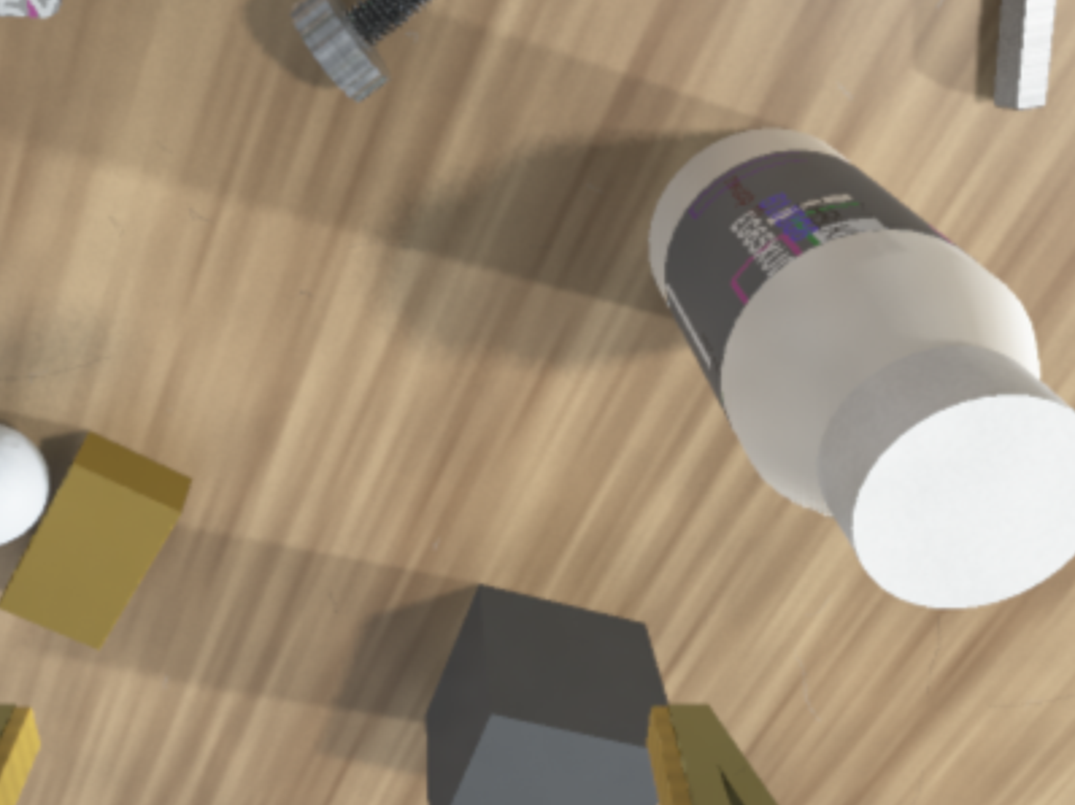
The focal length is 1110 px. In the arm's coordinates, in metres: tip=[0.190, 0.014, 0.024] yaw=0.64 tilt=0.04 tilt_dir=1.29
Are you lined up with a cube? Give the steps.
Cube: at (541, 741)
Going straight down, the gripper lands at: (374, 277)
Offset right in the image ~ 0.031 m
Offset up in the image ~ -0.082 m
Image right, in the arm's axes = (cos(yaw), sin(yaw)) = (cos(0.64), sin(0.64)) = (0.802, 0.597)
Image up, in the arm's axes = (-sin(yaw), cos(yaw)) = (-0.597, 0.802)
Move = offset right * image right + offset up * image up = 0.031 * (0.802, 0.597) + (-0.082) * (-0.597, 0.802) = (0.074, -0.047) m
Goal = tip + move = (0.190, 0.014) + (0.074, -0.047) = (0.264, -0.033) m
Distance to move = sqrt(0.074**2 + (-0.047)**2) = 0.088 m
Lined up (within 0.02 m)? 0.088 >= 0.02, so no
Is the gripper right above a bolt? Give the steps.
Bolt: at (360, 28)
Going straight down, the gripper lands at: (374, 277)
Offset right in the image ~ -0.001 m
Offset up in the image ~ 0.049 m
Image right, in the arm's axes = (cos(yaw), sin(yaw)) = (cos(0.64), sin(0.64)) = (0.802, 0.597)
Image up, in the arm's axes = (-sin(yaw), cos(yaw)) = (-0.597, 0.802)
Move = offset right * image right + offset up * image up = -0.001 * (0.802, 0.597) + 0.049 * (-0.597, 0.802) = (-0.030, 0.039) m
Goal = tip + move = (0.190, 0.014) + (-0.030, 0.039) = (0.160, 0.053) m
Distance to move = sqrt((-0.030)**2 + 0.039**2) = 0.049 m
Lined up (within 0.02 m)? 0.049 >= 0.02, so no
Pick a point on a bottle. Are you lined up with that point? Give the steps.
Bottle: at (873, 371)
Going straight down, the gripper lands at: (374, 277)
Offset right in the image ~ 0.065 m
Offset up in the image ~ 0.019 m, ignoring height (the point only appears below the landing spot because of the viewpoint)
Image right, in the arm's axes = (cos(yaw), sin(yaw)) = (cos(0.64), sin(0.64)) = (0.802, 0.597)
Image up, in the arm's axes = (-sin(yaw), cos(yaw)) = (-0.597, 0.802)
Move = offset right * image right + offset up * image up = 0.065 * (0.802, 0.597) + 0.019 * (-0.597, 0.802) = (0.041, 0.054) m
Goal = tip + move = (0.190, 0.014) + (0.041, 0.054) = (0.231, 0.068) m
Distance to move = sqrt(0.041**2 + 0.054**2) = 0.068 m
Lined up (within 0.02 m)? 0.068 >= 0.02, so no
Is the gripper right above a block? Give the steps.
Block: at (95, 541)
Going straight down, the gripper lands at: (374, 277)
Offset right in the image ~ -0.058 m
Offset up in the image ~ -0.051 m
Image right, in the arm's axes = (cos(yaw), sin(yaw)) = (cos(0.64), sin(0.64)) = (0.802, 0.597)
Image up, in the arm's axes = (-sin(yaw), cos(yaw)) = (-0.597, 0.802)
Move = offset right * image right + offset up * image up = -0.058 * (0.802, 0.597) + (-0.051) * (-0.597, 0.802) = (-0.016, -0.076) m
Goal = tip + move = (0.190, 0.014) + (-0.016, -0.076) = (0.174, -0.062) m
Distance to move = sqrt((-0.016)**2 + (-0.076)**2) = 0.078 m
Lined up (within 0.02 m)? 0.078 >= 0.02, so no
